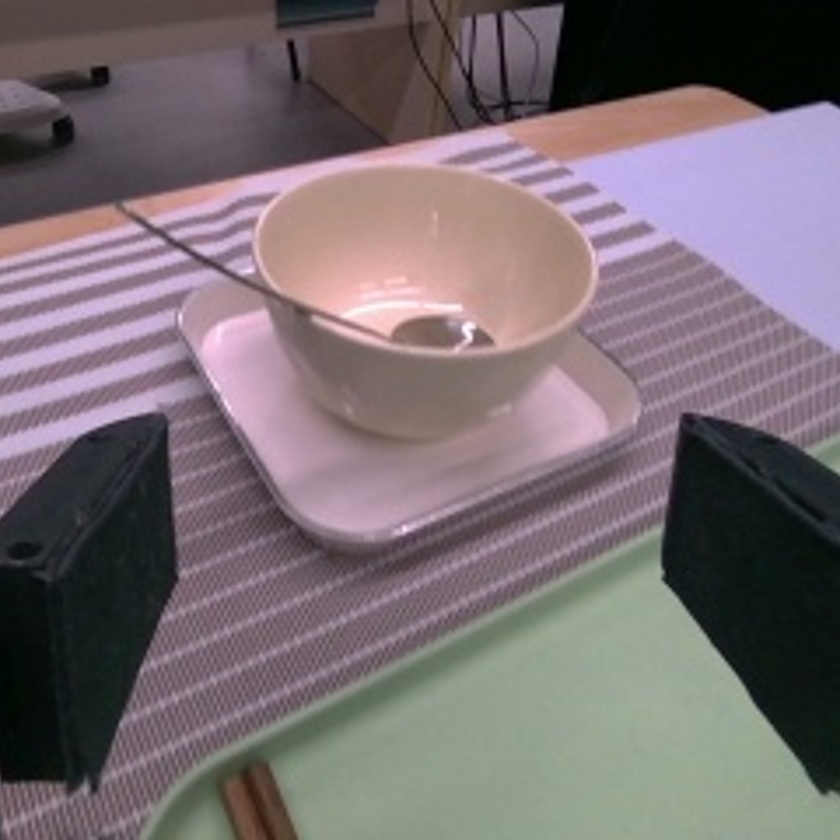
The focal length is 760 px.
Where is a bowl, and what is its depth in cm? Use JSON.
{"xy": [393, 239], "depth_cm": 31.4}
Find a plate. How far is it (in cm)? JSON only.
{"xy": [362, 488], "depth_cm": 27.1}
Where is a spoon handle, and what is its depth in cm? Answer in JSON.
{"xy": [264, 288], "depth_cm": 24.7}
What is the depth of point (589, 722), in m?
0.214
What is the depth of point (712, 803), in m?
0.200
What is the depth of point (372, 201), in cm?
30.6
